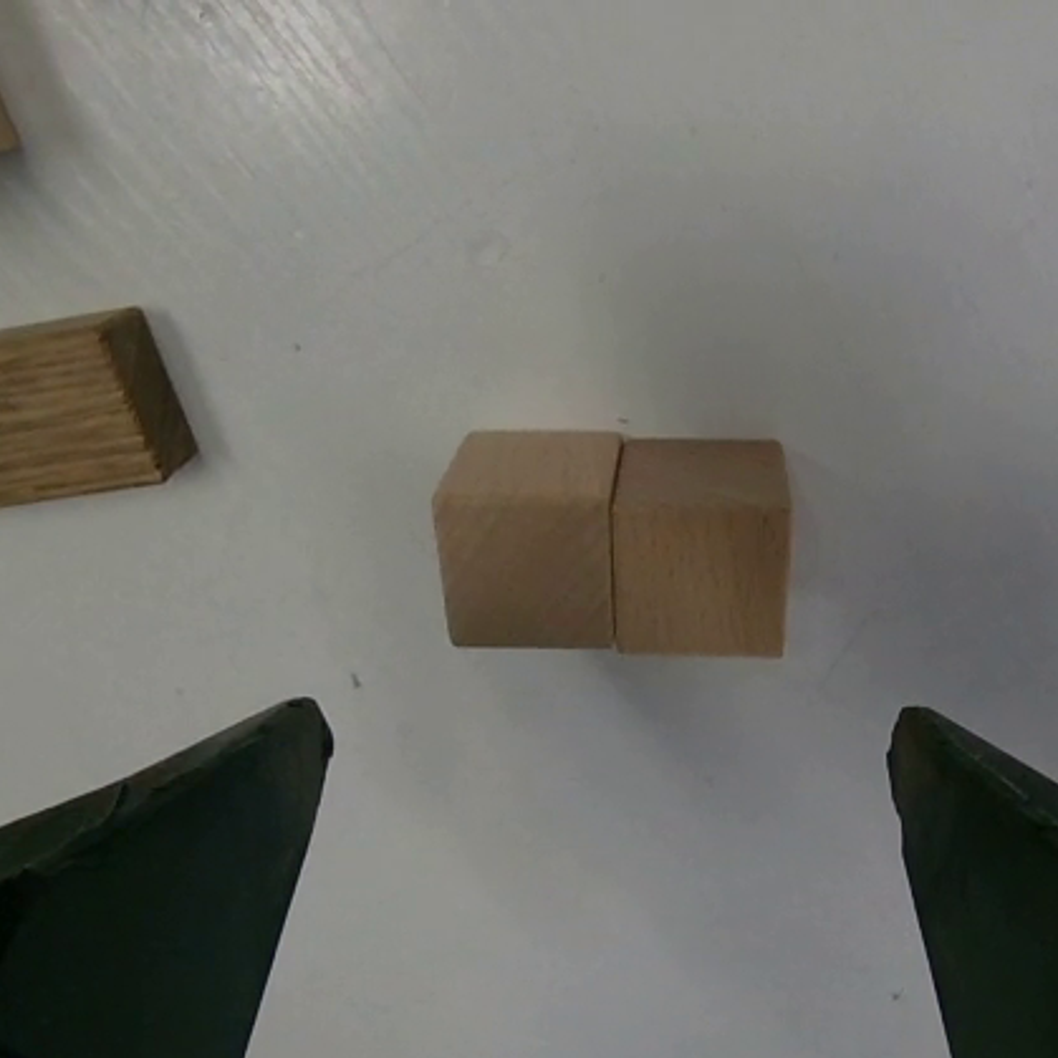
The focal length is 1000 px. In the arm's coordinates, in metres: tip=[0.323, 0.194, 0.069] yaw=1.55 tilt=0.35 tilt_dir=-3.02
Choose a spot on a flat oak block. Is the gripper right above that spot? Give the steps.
Flat oak block: at (1, 412)
Going straight down, the gripper lands at: (618, 625)
Error right in the picture ~ -0.112 m
Error up in the picture ~ 0.033 m
Picture right, in the arm's axes = (cos(yaw), sin(yaw)) = (cos(1.55), sin(1.55)) = (0.021, 1.000)
Picture up, in the arm's axes = (-sin(yaw), cos(yaw)) = (-1.000, 0.021)
Move = error right * picture right + error up * picture up = -0.112 * (0.021, 1.000) + 0.033 * (-1.000, 0.021) = (-0.035, -0.111) m
New position = tip + move = (0.323, 0.194) + (-0.035, -0.111) = (0.288, 0.083) m
Length of the move = sqrt((-0.035)**2 + (-0.111)**2) = 0.116 m
Lined up (within 0.02 m)? 0.116 >= 0.02, so no
